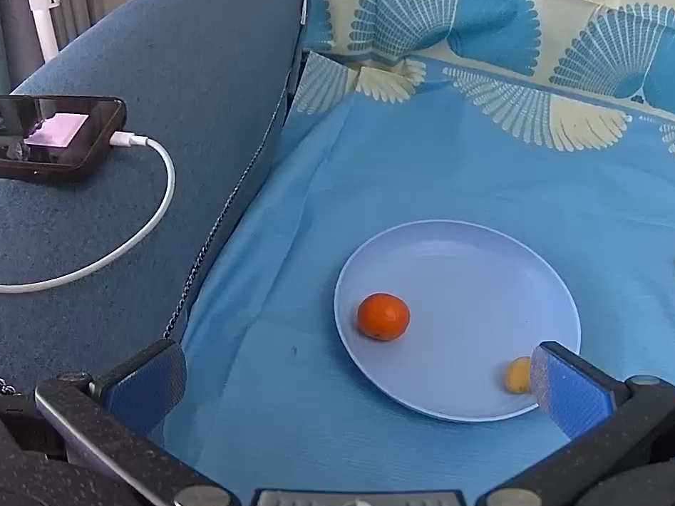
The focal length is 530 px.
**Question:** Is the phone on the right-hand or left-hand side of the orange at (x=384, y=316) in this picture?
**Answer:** left

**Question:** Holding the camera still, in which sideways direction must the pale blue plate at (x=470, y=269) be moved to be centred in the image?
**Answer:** left

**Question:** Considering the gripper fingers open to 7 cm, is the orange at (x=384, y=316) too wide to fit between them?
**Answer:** no

